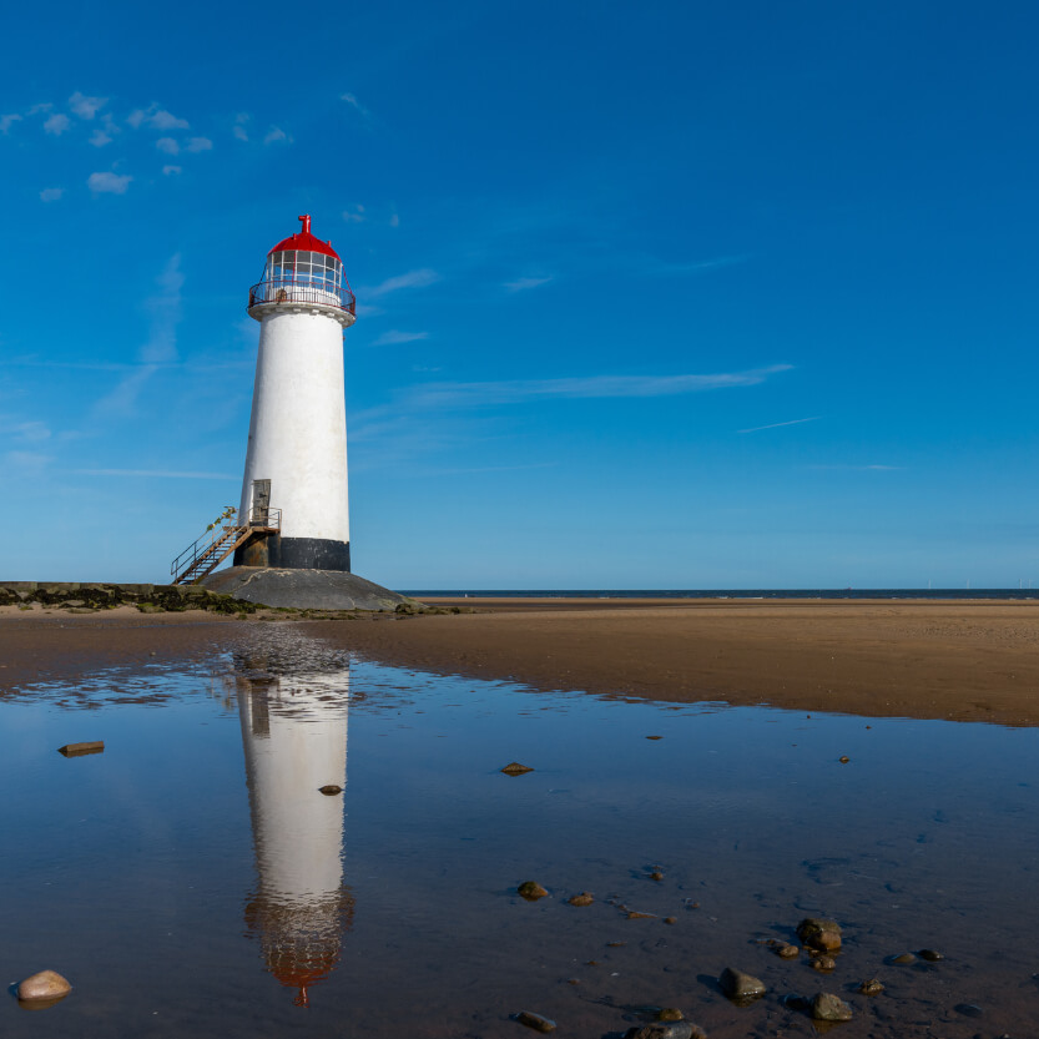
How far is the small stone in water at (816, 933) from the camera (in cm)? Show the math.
Edge pixels: (795, 931), (841, 931)
Real span ≈ 20.6 cm
Span in the image = 841 - 795 = 46 px
Focal length ≈ 860 px
Distance = focal length × real span / span in the image = 860 × 20.6 / 46 = 385.1 cm
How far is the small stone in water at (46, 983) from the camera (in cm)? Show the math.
Edge pixels: (16, 995), (69, 982)
Real span ≈ 21.2 cm
Span in the image = √((69 - 16)² + (995 - 982)²) = 55 px
Distance = focal length × real span / span in the image = 860 × 21.2 / 55 = 331.5 cm
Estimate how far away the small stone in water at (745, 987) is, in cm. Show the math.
Edge pixels: (719, 977), (764, 995)
Real span ≈ 19.1 cm
Span in the image = √((764 - 719)² + (995 - 977)²) = 48 px
Distance = focal length × real span / span in the image = 860 × 19.1 / 48 = 342.2 cm
